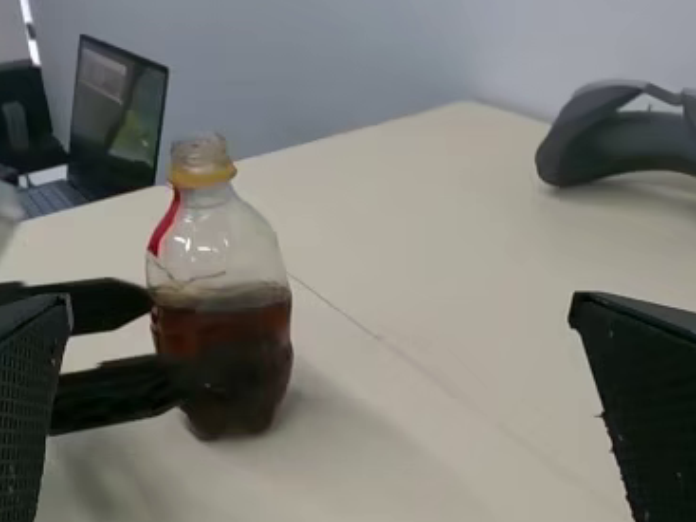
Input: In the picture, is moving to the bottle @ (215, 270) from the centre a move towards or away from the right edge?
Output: away from
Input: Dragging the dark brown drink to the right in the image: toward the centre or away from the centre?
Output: toward the centre
